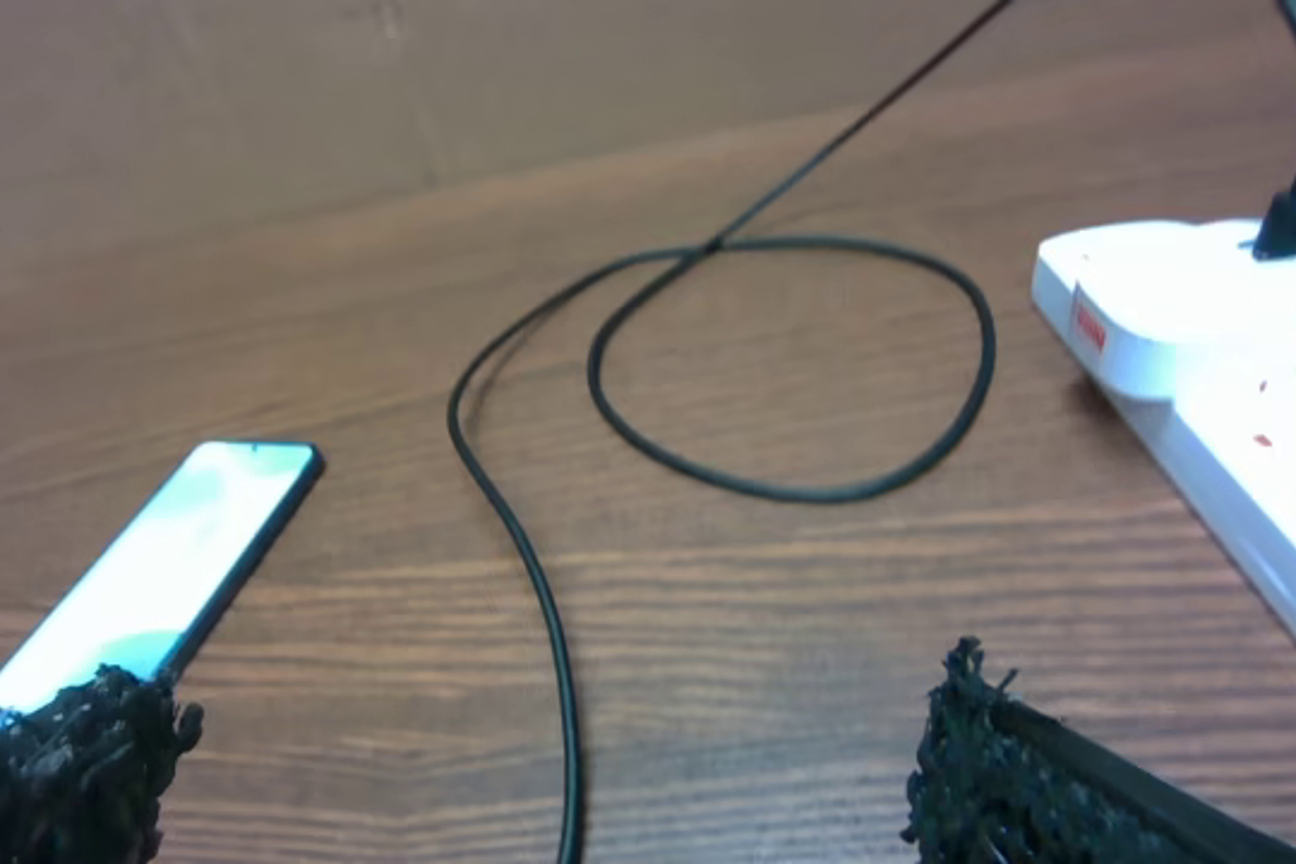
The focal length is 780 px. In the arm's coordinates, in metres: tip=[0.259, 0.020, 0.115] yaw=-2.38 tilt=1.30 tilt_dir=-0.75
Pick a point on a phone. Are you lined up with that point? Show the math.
Phone: pixel (138, 613)
Spot straight below the gripper: below the image
Gap right in the image ~ -0.195 m
Gap up in the image ~ 0.132 m
Image right, in the arm's axes = (cos(yaw), sin(yaw)) = (cos(-2.38), sin(-2.38)) = (-0.724, -0.690)
Image up, in the arm's axes = (-sin(yaw), cos(yaw)) = (0.690, -0.724)
Move = gap right * image right + gap up * image up = -0.195 * (-0.724, -0.690) + 0.132 * (0.690, -0.724) = (0.232, 0.039) m
Goal = tip + move = (0.259, 0.020) + (0.232, 0.039) = (0.491, 0.059) m
Distance to move = sqrt(0.232**2 + 0.039**2) = 0.235 m
Lined up (within 0.02 m)? 0.235 >= 0.02, so no
